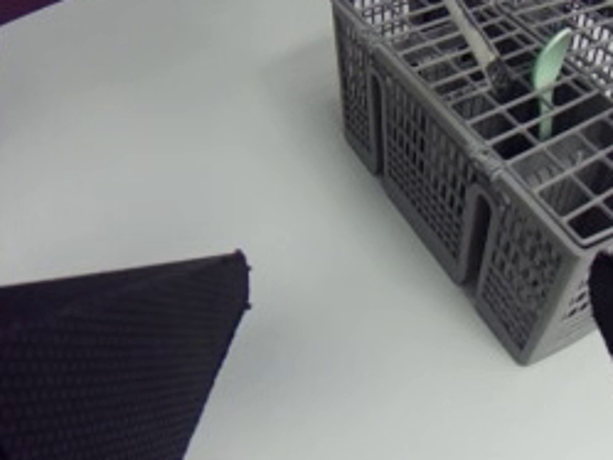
Query: The spot at pixel column 560, row 178 is how far from the basket located at column 449, row 178?
Result: The Euclidean distance from the basket located at column 449, row 178 to the spot at pixel column 560, row 178 measures 6.6 centimeters.
Query: How far away from the viewer does the spot at pixel column 537, row 274 sit?
Result: The depth at the spot at pixel column 537, row 274 is 22.2 centimeters.
Query: What's the camera's distance to the basket located at column 449, row 178?
Result: Along the camera's viewing axis, the basket located at column 449, row 178 is 25.9 centimeters out.
Query: what is distance of the spot at pixel column 60, row 207 to the camera
Result: Along the camera's viewing axis, the spot at pixel column 60, row 207 is 39.1 centimeters out.
Query: Range to the spot at pixel column 545, row 392?
Result: The spot at pixel column 545, row 392 is at a depth of 26.9 centimeters.
Query: Which is farther out, the spot at pixel column 582, row 355 or the spot at pixel column 180, row 249?
Result: Depth comparison of the spot at pixel column 582, row 355 and the spot at pixel column 180, row 249: the farther is the spot at pixel column 180, row 249.
Query: distance from camera to the spot at pixel column 6, row 166?
Result: The camera is separated from the spot at pixel column 6, row 166 by 42.5 centimeters.
